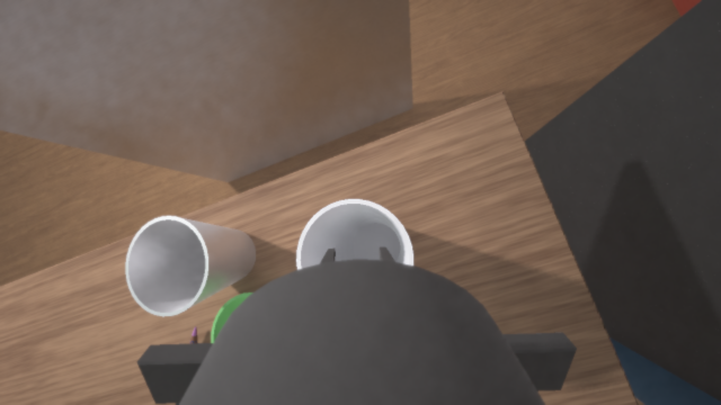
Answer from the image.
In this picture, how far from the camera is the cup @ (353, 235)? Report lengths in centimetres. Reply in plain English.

Relative to the camera, the cup @ (353, 235) sits at a depth of 29.3 cm.

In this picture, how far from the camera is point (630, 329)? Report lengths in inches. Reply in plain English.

The distance between the lens and point (630, 329) is 20.5 in.

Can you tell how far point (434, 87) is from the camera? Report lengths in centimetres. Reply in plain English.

Point (434, 87) lies at roughly 109.7 cm from the camera.

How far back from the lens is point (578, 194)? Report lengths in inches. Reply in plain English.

Along the camera's viewing axis, point (578, 194) is 21.0 in out.

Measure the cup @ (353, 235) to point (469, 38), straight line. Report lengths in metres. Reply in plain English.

Point (469, 38) lies at a distance from the cup @ (353, 235) of about 1.132 m.

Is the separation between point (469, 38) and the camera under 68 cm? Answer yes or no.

No

